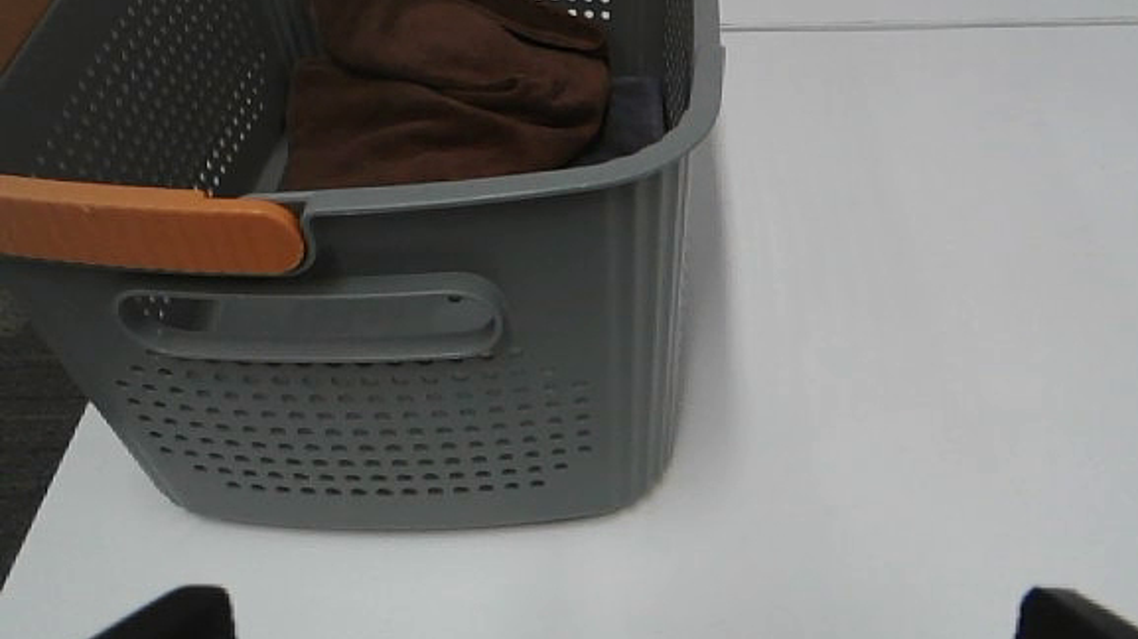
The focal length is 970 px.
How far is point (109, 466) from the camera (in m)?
0.44
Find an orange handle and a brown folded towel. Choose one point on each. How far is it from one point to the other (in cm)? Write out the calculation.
Orange handle: pixel (148, 227), depth ≈ 25.9 cm
Brown folded towel: pixel (444, 87), depth ≈ 51.1 cm
Offset in the image plane ≈ 12.1 cm
Depth offset = 51.1 - 25.9 = 25.2 cm
Distance = sqrt(offset in the image plane^2 + depth offset^2) = sqrt(12.1^2 + 25.2^2) = 28.0 cm
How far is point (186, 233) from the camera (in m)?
0.26
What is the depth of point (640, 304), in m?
0.30
